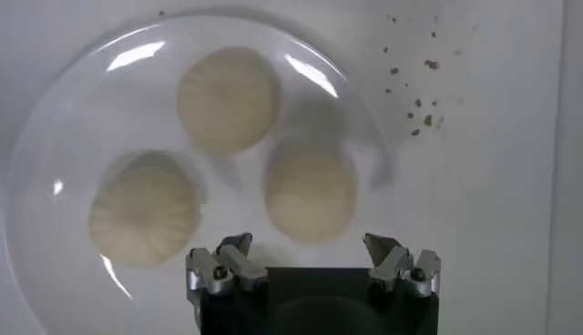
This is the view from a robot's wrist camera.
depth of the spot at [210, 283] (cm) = 14.0
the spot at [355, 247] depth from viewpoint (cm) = 29.4
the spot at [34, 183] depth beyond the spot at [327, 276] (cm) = 7.5
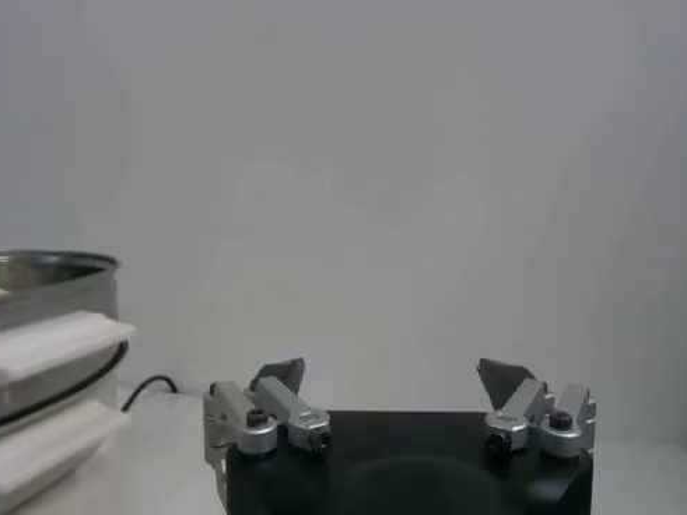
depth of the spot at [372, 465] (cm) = 13.7
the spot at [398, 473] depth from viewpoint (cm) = 13.2
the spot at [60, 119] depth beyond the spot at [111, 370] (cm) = 30.9
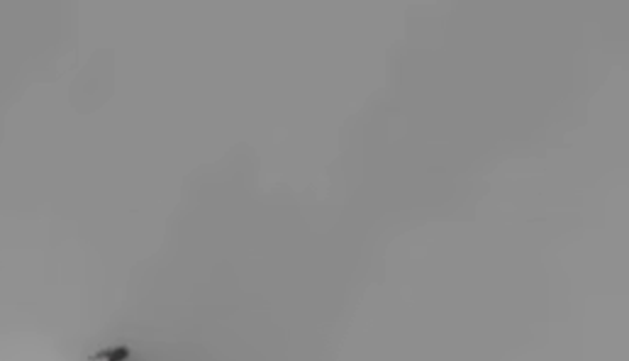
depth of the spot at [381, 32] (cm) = 69.3
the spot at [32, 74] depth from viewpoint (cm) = 75.1
